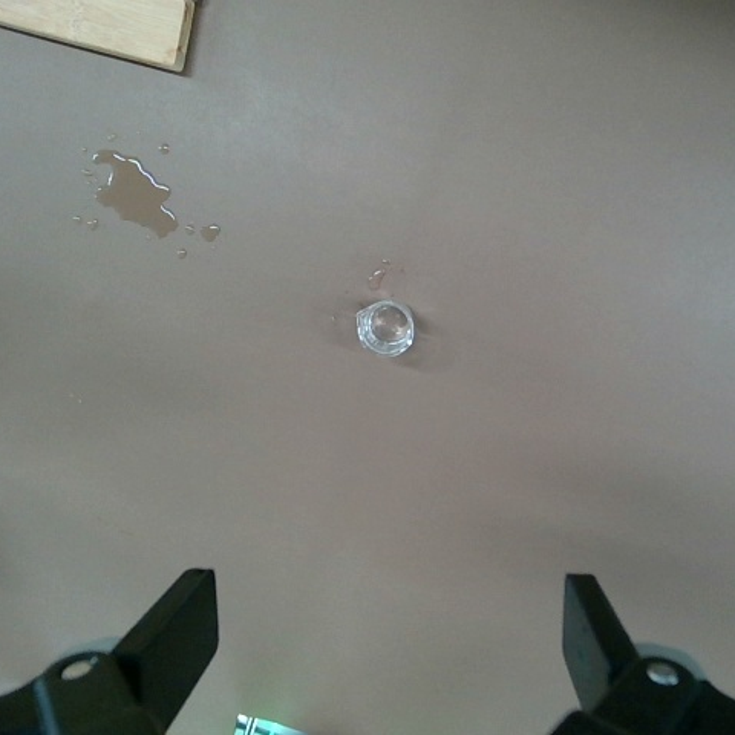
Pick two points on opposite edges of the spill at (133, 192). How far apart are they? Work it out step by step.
True size ≈ 4.7 cm
Edges: (119, 213), (148, 173)
Size in pixels = √((148 − 119)² + (213 − 173)²) = 49 px
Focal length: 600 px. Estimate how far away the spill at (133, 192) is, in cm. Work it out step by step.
Depth = focal length × true size / size in pixels = 600 × 4.7 / 49 = 57.6 cm
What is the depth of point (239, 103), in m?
0.54
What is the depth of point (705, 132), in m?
0.53
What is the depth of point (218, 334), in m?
0.58
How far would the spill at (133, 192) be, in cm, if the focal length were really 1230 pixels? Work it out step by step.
Depth = focal length × true size / size in pixels = 1230 × 4.7 / 49 = 118.0 cm
